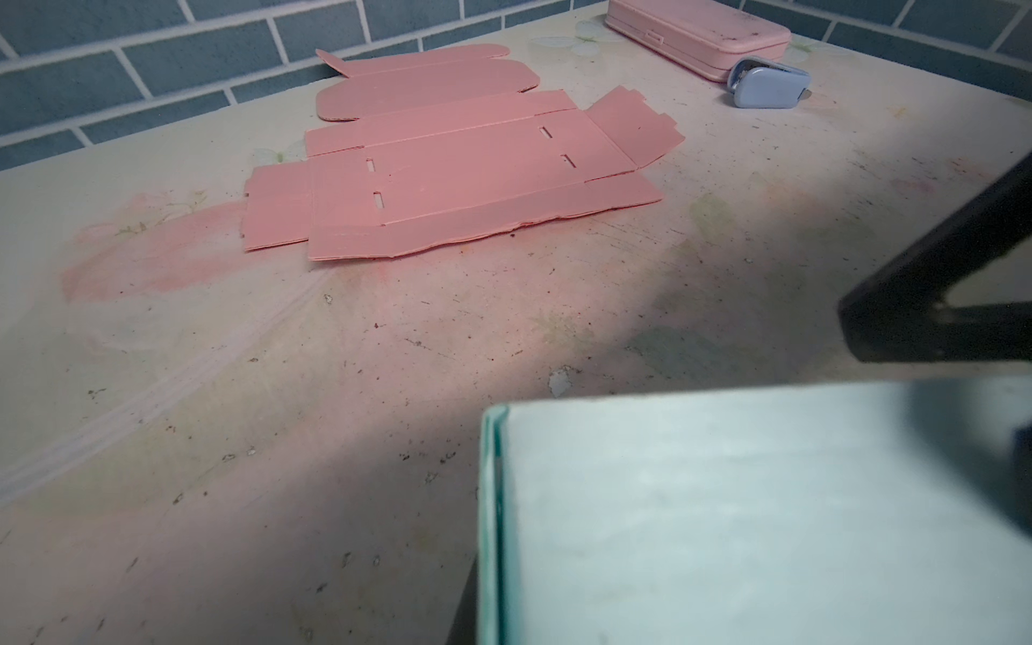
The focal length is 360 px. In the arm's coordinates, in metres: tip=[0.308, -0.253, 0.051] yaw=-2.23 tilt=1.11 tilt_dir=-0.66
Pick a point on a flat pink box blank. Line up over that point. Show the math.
Flat pink box blank: at (457, 173)
Spot straight below the gripper: (498, 585)
Error right in the picture ≈ -0.030 m
Error up in the picture ≈ 0.248 m
Picture right, in the arm's axes = (cos(yaw), sin(yaw)) = (cos(-2.23), sin(-2.23)) = (-0.612, -0.790)
Picture up, in the arm's axes = (-sin(yaw), cos(yaw)) = (0.790, -0.612)
Move = error right × picture right + error up × picture up = -0.030 × (-0.612, -0.790) + 0.248 × (0.790, -0.612) = (0.214, -0.128) m
New position = tip + move = (0.308, -0.253) + (0.214, -0.128) = (0.522, -0.381) m
Length of the move = √(0.214² + (-0.128)²) = 0.249 m
Lined up to begin with (within 0.02 m)? 0.249 ≥ 0.02, so no
